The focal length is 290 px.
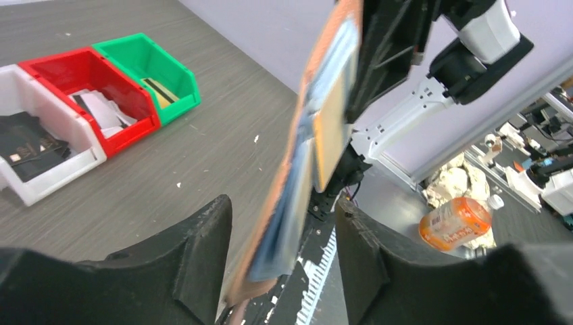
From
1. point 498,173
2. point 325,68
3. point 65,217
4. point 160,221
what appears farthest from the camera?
point 498,173

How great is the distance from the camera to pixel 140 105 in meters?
0.534

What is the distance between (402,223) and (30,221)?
76.9cm

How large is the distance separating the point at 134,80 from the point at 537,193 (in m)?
1.551

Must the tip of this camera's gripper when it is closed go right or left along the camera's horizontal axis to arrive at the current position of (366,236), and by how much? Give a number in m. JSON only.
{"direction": "right", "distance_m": 0.027}

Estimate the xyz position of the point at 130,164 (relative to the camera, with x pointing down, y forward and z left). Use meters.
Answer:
(0.001, 0.508, 0.272)

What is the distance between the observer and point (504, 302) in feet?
0.123

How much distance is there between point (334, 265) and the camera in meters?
0.593

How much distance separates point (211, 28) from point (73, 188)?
0.656 meters

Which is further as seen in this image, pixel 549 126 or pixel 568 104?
pixel 549 126

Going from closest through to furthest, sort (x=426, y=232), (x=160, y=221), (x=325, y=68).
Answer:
(x=325, y=68) < (x=160, y=221) < (x=426, y=232)

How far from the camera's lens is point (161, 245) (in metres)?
0.081

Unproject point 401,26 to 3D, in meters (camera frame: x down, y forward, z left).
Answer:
(-0.093, 0.195, -0.077)

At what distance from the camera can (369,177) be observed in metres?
0.833

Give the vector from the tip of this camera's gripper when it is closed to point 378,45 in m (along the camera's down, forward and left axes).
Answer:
(-0.089, 0.025, -0.058)

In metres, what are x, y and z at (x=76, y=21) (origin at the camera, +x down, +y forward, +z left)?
(-0.320, 0.647, 0.471)

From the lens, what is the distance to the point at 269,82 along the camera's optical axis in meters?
0.884

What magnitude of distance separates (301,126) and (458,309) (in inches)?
3.57

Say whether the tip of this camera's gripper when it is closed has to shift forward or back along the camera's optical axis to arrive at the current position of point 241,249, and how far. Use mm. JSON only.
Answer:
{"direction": "forward", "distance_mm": 366}

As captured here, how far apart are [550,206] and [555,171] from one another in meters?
3.725

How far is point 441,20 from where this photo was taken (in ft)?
2.237

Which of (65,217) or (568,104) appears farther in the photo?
(568,104)

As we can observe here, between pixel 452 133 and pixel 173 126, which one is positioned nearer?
pixel 173 126

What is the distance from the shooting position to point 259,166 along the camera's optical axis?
65.5 centimetres

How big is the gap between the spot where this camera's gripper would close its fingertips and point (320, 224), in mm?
502

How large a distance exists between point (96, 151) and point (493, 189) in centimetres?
138.4

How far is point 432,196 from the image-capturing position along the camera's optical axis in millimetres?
889
